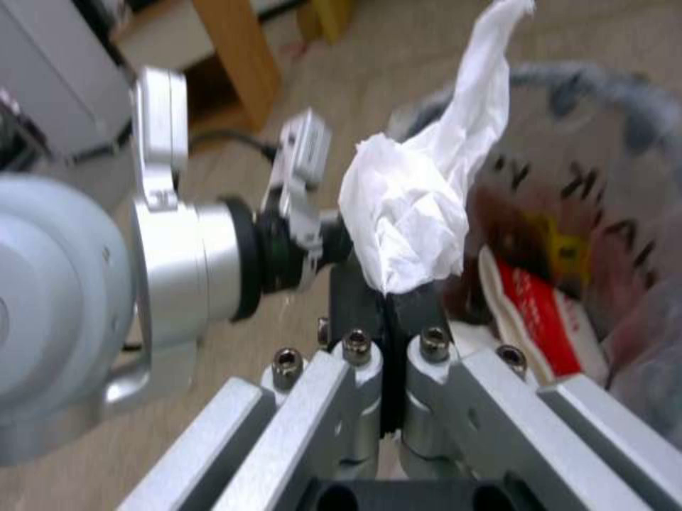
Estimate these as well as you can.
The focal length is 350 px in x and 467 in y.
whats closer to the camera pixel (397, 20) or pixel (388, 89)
pixel (388, 89)
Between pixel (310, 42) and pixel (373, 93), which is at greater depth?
pixel (310, 42)
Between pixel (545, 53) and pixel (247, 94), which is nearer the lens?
pixel (545, 53)
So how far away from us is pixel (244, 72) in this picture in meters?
about 1.29 metres
